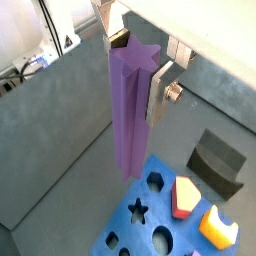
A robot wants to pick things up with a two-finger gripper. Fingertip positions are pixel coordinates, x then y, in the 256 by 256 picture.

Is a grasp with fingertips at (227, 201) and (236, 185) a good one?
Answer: No

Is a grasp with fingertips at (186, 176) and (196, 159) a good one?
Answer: No

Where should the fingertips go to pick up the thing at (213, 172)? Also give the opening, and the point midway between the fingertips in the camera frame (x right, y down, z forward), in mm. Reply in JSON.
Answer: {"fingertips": [[198, 177], [207, 160]], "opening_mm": 51, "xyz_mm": [208, 79, 414]}

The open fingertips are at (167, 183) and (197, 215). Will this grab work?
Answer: Yes

